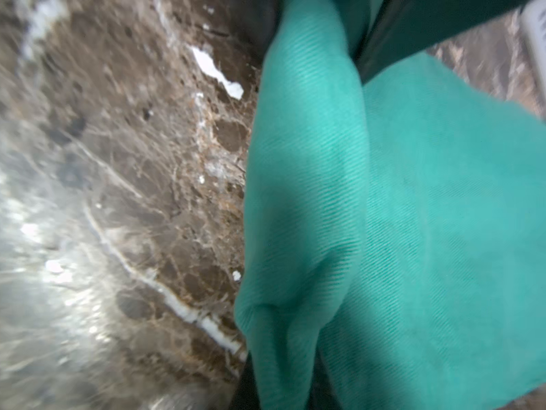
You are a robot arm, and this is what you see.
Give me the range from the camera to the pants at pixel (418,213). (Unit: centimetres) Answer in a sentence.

I'd say 12.7 centimetres.

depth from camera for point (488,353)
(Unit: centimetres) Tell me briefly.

Close to 14.4 centimetres.

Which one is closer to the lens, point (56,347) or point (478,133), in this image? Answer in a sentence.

Point (56,347) is in front.

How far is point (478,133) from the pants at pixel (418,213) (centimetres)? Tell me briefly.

Estimated: 9.1 centimetres.

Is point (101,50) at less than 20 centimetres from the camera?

yes

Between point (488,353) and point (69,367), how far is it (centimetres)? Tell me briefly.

roughly 22.9 centimetres

